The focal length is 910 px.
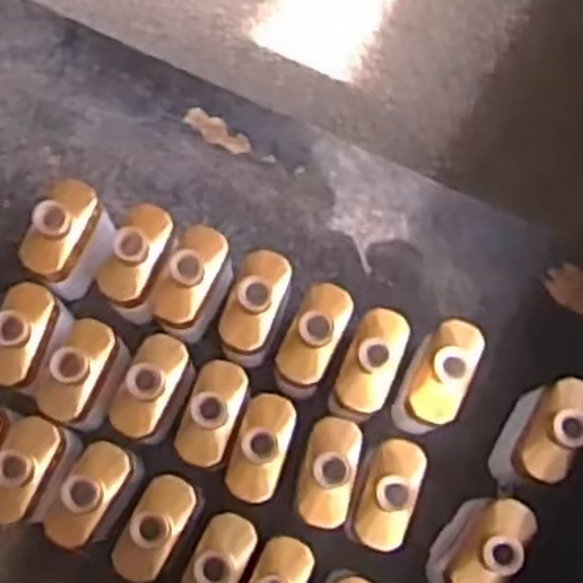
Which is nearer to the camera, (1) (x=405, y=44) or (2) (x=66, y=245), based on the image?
(2) (x=66, y=245)

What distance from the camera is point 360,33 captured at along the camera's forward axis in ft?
5.418

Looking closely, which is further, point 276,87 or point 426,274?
point 276,87

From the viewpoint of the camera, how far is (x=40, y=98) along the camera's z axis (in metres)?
1.215

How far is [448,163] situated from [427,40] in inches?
10.27

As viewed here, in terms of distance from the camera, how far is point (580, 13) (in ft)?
5.664

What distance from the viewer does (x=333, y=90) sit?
1.601 metres

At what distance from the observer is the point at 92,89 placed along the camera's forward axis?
1.220 meters

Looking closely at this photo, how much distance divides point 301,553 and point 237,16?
3.430 ft

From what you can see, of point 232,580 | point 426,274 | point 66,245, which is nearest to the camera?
point 232,580

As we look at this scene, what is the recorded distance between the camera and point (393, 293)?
1.152 m

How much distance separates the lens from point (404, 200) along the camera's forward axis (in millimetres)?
1202

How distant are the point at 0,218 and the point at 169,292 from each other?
0.309m

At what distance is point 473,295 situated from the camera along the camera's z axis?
3.846 feet

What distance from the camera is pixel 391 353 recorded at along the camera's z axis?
984 millimetres

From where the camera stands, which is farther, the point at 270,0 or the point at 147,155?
the point at 270,0

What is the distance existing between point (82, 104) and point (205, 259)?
33.1cm

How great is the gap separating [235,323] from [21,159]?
41.3 centimetres

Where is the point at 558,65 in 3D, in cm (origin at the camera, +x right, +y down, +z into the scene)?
(49.6, -42.2, 174.0)

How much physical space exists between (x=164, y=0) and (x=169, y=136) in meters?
0.533

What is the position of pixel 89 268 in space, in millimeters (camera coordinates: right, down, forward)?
(-240, -27, 1065)

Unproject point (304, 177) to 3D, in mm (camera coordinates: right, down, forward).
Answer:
(17, -152, 1212)

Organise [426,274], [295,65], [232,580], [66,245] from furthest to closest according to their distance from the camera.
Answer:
[295,65], [426,274], [66,245], [232,580]
